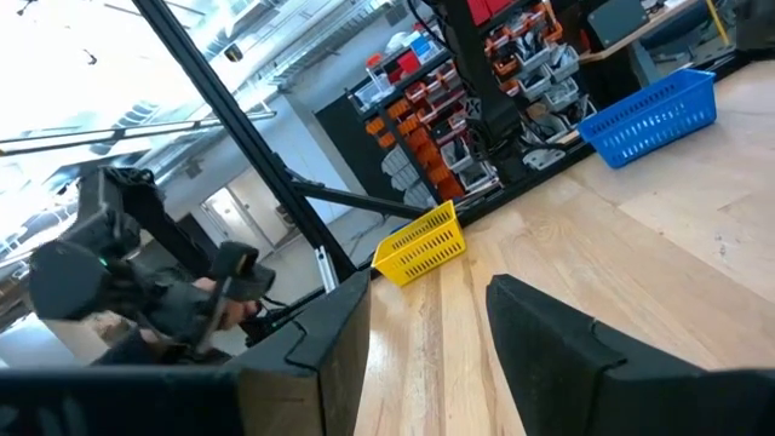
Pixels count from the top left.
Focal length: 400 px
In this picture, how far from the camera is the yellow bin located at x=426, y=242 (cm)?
That's 60.3 cm.

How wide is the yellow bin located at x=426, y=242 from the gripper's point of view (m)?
I'd put it at 0.142 m.

